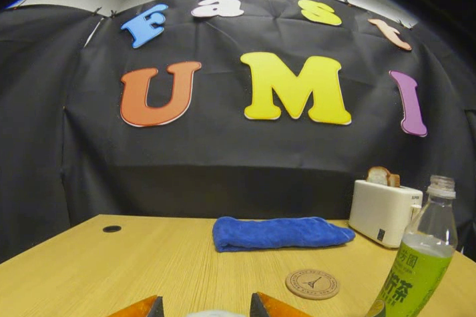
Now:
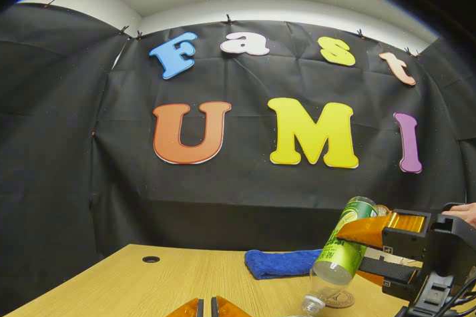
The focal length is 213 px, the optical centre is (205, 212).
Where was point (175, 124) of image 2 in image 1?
[142, 88]
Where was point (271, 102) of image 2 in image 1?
[244, 56]
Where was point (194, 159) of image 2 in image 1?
[161, 119]
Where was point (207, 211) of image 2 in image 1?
[176, 176]
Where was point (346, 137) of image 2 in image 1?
[334, 91]
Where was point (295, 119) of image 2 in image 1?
[272, 72]
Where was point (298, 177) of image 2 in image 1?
[278, 133]
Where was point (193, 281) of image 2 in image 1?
[143, 253]
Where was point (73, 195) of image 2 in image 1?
[45, 170]
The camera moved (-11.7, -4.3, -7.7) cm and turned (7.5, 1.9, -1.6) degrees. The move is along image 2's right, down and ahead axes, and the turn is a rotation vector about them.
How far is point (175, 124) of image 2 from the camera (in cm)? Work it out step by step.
Match in image 1: (142, 88)
Lens distortion: too large to triangulate
Estimated depth: about 75.3 cm
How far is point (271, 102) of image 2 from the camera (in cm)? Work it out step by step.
Match in image 1: (244, 56)
Lens distortion: too large to triangulate
Estimated depth: about 67.0 cm
